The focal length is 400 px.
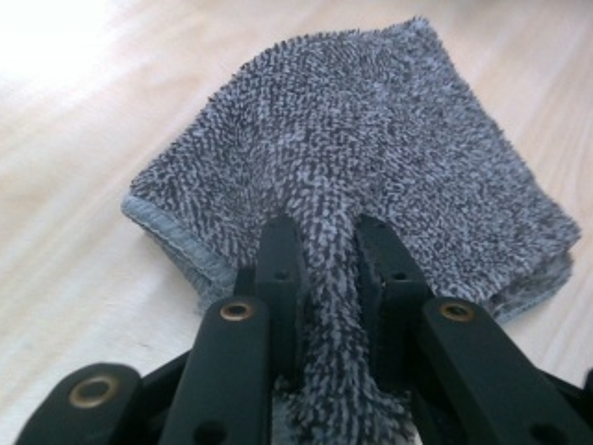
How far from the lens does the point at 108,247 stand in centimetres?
14.5

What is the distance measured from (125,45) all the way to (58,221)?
9.2cm

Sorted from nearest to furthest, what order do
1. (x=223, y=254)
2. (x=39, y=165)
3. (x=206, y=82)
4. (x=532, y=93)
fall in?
(x=223, y=254), (x=39, y=165), (x=206, y=82), (x=532, y=93)

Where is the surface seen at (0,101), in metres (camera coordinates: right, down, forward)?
(-0.124, -0.051, 0.164)

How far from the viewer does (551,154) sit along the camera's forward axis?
190 millimetres

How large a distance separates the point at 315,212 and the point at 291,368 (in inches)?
1.45

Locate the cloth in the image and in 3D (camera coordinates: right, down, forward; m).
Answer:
(356, 158), at (0.017, -0.019, 0.118)

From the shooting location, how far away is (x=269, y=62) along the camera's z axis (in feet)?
0.458

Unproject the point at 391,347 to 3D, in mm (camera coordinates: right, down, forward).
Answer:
(18, 24, 76)

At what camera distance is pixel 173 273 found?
0.144m

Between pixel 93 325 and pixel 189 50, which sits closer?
pixel 93 325

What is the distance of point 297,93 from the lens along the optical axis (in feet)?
0.432

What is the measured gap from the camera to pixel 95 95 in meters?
0.171

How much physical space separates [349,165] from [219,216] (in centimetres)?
3.9

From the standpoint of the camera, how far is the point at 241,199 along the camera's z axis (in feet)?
0.384

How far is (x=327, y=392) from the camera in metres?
0.077

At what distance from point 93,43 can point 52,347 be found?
0.136 meters

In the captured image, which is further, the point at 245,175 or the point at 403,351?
the point at 245,175
